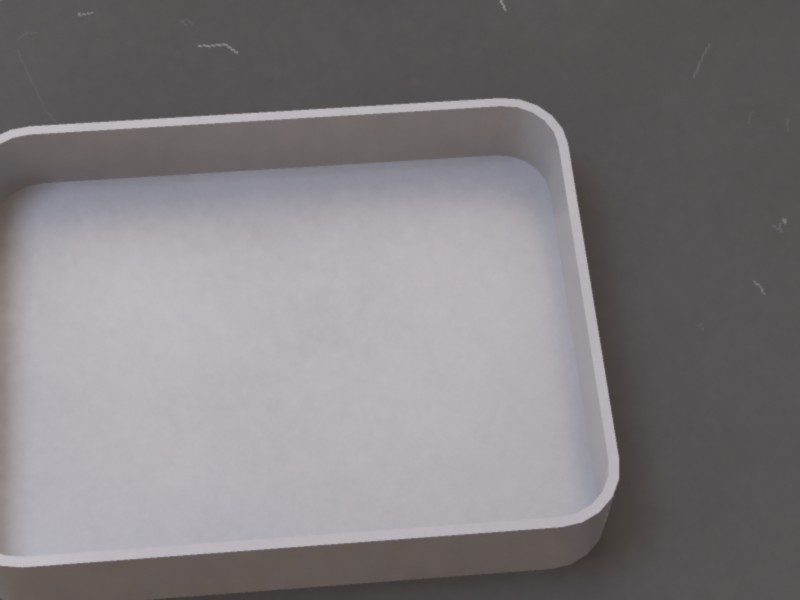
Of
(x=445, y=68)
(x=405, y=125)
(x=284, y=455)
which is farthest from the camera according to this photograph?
(x=445, y=68)

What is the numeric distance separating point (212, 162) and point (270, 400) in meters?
0.062

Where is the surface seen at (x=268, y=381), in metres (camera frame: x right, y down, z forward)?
(-0.029, 0.018, 0.399)

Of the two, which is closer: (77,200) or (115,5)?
(77,200)

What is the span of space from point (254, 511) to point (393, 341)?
0.051m

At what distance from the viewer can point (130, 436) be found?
391 millimetres

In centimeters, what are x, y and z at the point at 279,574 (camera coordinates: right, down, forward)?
(-2.5, 5.6, 37.1)

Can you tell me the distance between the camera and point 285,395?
39.7 centimetres

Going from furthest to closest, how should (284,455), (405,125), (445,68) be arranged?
1. (445,68)
2. (405,125)
3. (284,455)

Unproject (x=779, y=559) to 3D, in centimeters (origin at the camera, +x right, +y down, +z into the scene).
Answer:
(8.0, 5.5, 38.4)

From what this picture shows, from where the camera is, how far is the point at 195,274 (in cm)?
41.2

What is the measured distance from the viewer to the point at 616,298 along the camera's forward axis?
414 millimetres

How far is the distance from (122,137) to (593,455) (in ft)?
0.418

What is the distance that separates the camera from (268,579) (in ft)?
1.222

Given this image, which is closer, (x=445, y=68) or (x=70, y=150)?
(x=70, y=150)

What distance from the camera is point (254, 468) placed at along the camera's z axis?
388mm

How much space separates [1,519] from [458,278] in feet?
0.374

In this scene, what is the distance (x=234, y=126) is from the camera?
0.410 meters

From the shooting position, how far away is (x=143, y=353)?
0.401m

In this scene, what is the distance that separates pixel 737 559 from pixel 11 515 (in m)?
0.153

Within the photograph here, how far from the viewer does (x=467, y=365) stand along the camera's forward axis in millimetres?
402

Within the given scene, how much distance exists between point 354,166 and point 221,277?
43 millimetres
